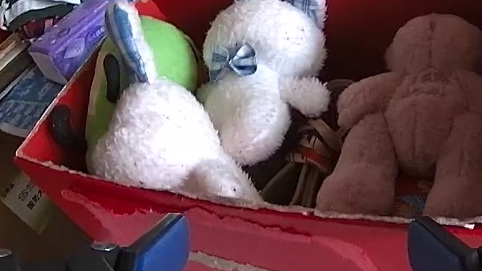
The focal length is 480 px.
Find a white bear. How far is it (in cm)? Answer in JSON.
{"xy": [264, 44], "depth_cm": 28.9}
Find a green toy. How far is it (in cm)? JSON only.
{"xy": [174, 50], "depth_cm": 31.6}
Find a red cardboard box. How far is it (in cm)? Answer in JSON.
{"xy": [297, 257], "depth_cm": 20.8}
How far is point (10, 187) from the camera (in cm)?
119.0
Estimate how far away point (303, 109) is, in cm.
28.0
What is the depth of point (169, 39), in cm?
31.6
